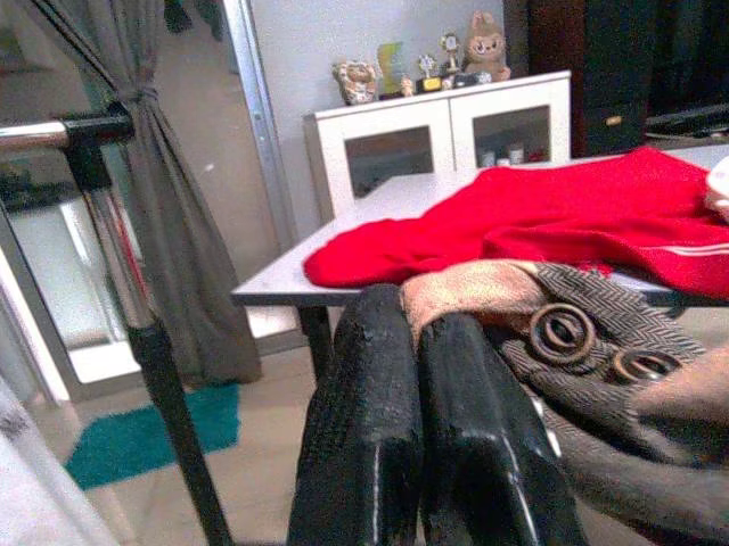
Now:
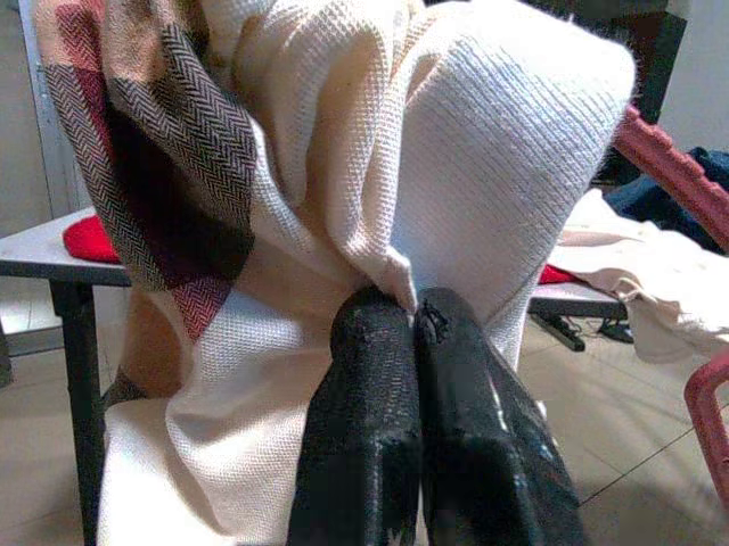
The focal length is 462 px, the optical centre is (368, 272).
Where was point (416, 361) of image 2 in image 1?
on the gripper
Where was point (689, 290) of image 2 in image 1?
out of view
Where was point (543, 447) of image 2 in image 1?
on the gripper
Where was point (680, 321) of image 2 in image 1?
out of view
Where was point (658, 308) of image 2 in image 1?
out of view
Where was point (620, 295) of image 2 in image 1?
out of view
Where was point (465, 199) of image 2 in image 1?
out of view
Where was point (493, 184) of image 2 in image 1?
out of view
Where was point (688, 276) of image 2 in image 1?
out of view
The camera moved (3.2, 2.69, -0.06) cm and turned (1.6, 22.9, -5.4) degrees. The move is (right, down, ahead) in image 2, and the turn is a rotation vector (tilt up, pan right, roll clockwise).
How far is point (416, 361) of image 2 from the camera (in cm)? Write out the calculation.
Same point in image 1: it moves with the camera, so can't triangulate
Depth by eye ≈ 7.1 cm
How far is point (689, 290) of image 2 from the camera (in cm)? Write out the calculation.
Same point in image 1: out of view, so can't triangulate
Depth by eye ≈ 43.1 cm
